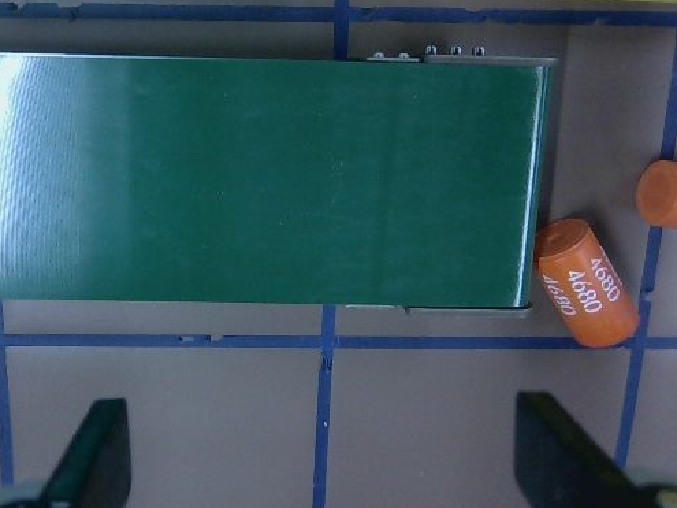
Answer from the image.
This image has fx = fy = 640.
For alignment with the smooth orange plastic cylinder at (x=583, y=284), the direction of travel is right.
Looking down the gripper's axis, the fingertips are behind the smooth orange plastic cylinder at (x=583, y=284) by 263 millimeters.
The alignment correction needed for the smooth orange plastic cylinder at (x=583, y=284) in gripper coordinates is 196 millimeters to the right and 40 millimeters down.
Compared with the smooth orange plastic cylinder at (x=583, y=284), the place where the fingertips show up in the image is lower.
